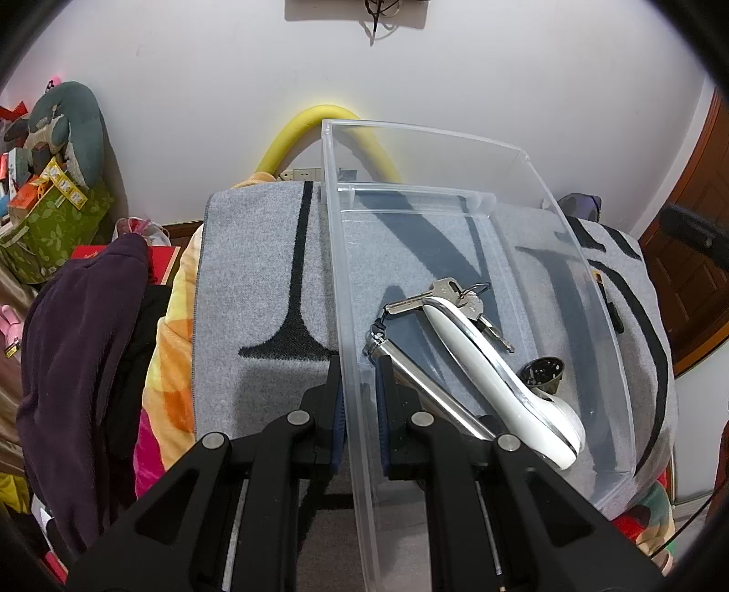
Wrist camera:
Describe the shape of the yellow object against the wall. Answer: It is a thick tube bent into an arch.
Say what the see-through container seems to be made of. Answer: Clear plastic or acrylic
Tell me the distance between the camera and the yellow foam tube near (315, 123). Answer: 78.7 centimeters
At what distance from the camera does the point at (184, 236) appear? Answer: 114.5 centimeters
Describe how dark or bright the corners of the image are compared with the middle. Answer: Darker than the middle
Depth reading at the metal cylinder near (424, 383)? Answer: 14.6 centimeters
